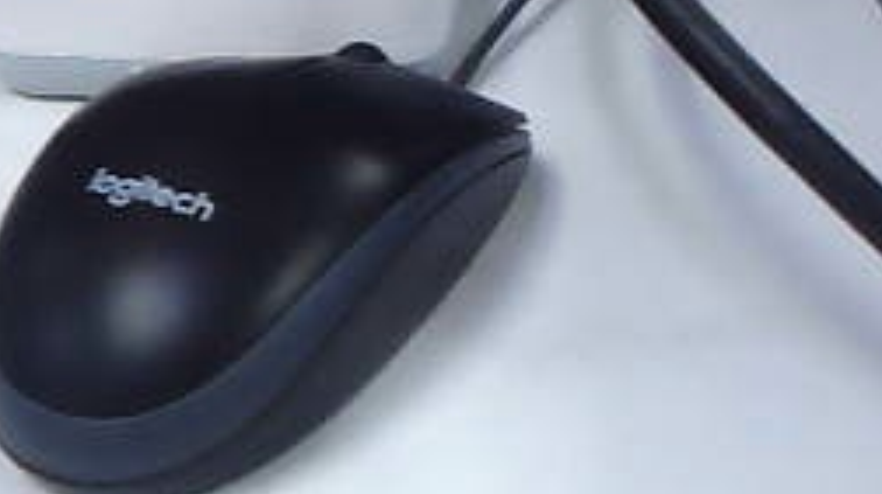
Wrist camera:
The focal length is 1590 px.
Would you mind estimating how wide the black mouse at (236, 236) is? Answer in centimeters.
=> About 6.0 centimeters
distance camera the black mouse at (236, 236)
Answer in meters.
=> About 0.220 meters
